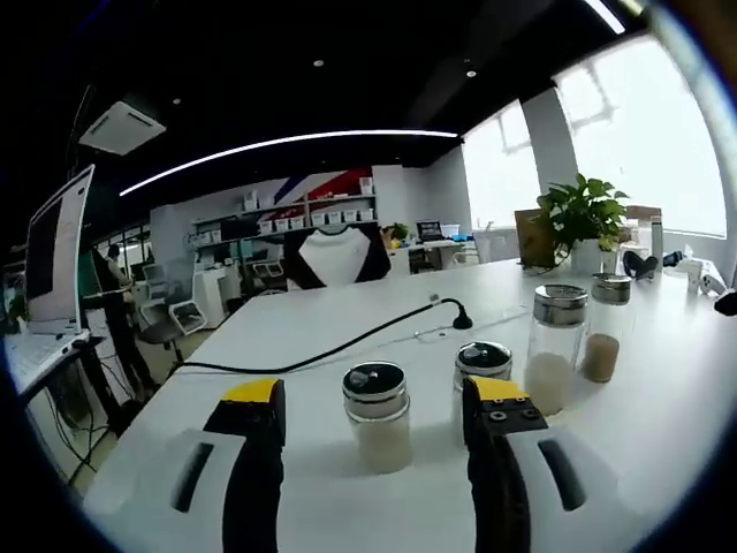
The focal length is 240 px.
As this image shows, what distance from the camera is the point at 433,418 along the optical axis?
0.674 feet

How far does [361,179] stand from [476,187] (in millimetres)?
2308

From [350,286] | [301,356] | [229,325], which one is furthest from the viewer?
[350,286]

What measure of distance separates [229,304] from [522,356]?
363.7 cm

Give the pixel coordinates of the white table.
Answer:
(645, 425)

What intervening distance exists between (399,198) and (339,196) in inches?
49.17

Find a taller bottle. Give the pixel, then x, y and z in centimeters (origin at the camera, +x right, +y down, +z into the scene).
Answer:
[556,349], at (15.4, 6.4, 15.7)

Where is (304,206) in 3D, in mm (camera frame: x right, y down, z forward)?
(-1449, -1356, 4604)

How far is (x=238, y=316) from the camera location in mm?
631

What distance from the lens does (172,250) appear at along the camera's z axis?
12.851 feet

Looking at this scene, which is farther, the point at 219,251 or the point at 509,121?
the point at 219,251

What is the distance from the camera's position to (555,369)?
0.523ft

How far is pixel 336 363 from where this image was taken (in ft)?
1.126

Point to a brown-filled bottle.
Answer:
[602, 343]

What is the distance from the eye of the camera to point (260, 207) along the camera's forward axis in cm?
441.6

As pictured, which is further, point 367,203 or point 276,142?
point 367,203

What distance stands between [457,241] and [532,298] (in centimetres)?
273.0

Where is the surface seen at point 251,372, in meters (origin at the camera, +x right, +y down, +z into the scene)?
(-0.190, 0.149, 0.311)

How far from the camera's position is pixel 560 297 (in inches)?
6.15

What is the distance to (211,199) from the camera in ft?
13.729
